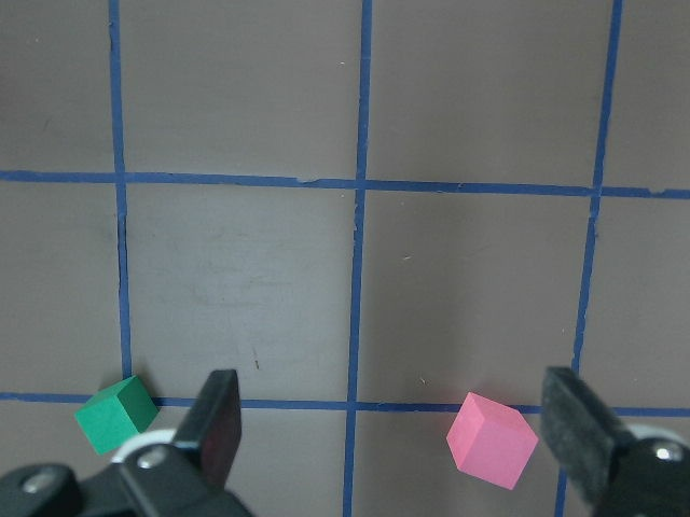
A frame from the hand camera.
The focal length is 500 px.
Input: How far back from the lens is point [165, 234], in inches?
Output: Roughly 19.9 in
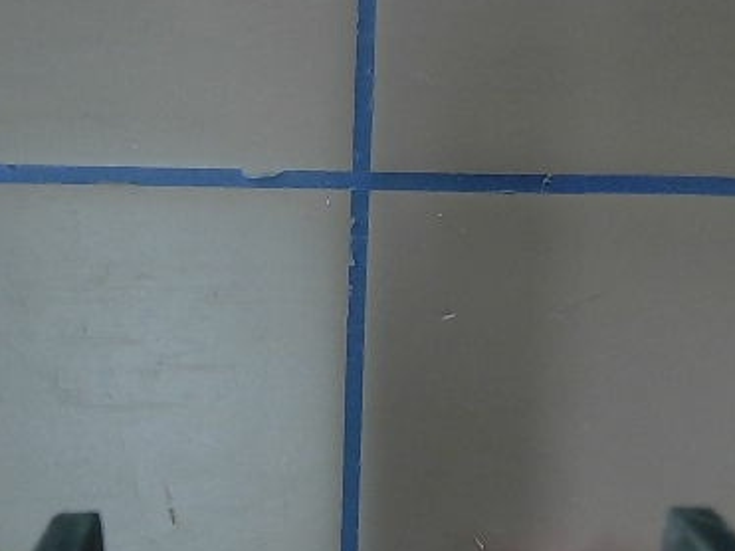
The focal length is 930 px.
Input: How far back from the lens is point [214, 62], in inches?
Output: Roughly 19.1 in
